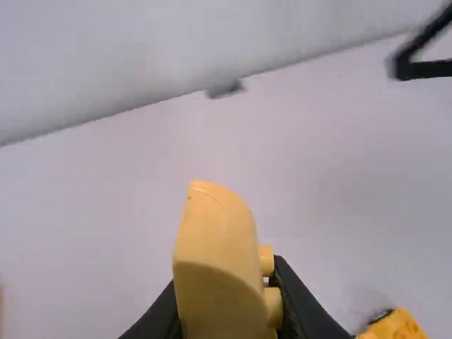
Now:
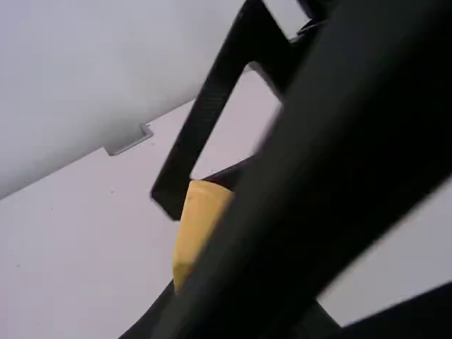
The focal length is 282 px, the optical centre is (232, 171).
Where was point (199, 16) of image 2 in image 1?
out of view
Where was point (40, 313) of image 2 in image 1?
[154, 208]
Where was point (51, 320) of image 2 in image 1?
[162, 214]
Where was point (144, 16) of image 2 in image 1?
out of view
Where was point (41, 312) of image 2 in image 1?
[154, 208]
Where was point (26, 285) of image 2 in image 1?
[141, 188]
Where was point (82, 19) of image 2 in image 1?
out of view
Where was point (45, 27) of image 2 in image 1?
out of view
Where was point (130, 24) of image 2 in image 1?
out of view
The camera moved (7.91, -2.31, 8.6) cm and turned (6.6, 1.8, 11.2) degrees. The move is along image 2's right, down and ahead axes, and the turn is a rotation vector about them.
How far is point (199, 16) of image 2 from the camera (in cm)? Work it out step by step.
Match in image 1: out of view, so can't triangulate
Depth ~ 38.9 cm
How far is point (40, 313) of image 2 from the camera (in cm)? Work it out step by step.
Match in image 1: (154, 208)
Lens distortion: small
With the camera's turn undone = (154, 208) rotated by (-6.6, -1.8, -11.2) degrees = (155, 258)
Disparity in x = 155 - 40 = 115 px
Pixels from centre = 155 - 232 = -77 px
Depth = (focal length * move right - pixels from centre * move ahead) / disparity = (282 * 7.91 - (-77) * 8.6) / 115 = (2230.62 - (-662.2)) / 115 = 2892.82 / 115 = 25.2 cm
